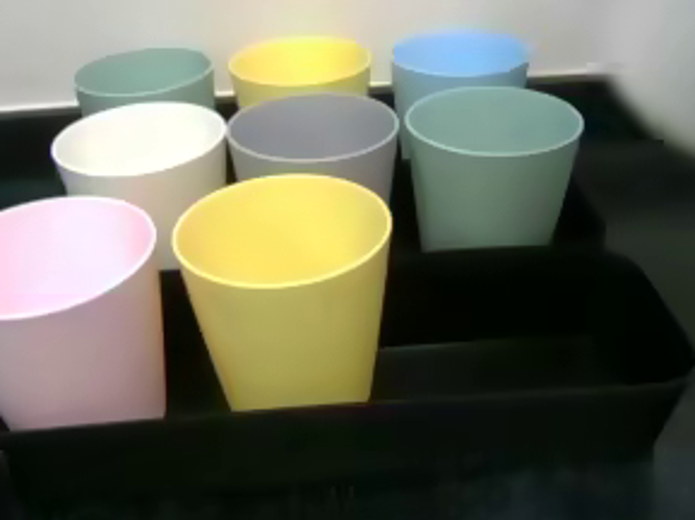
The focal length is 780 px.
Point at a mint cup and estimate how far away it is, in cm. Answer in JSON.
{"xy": [491, 133], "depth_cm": 36.6}
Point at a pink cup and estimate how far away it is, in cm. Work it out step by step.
Pixel: (44, 275)
Endpoints: (35, 204), (50, 425)
Span in pixels = √((50 - 35)² + (425 - 204)²) = 222 px
Real span ≈ 8.1 cm
Depth = focal length × real span / span in pixels = 780 × 8.1 / 222 = 28.5 cm
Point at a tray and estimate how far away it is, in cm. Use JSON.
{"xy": [535, 350], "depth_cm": 33.6}
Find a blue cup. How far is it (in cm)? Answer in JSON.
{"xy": [482, 49], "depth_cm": 44.3}
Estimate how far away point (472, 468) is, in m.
0.279
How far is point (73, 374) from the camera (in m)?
0.247
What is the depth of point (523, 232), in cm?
33.6
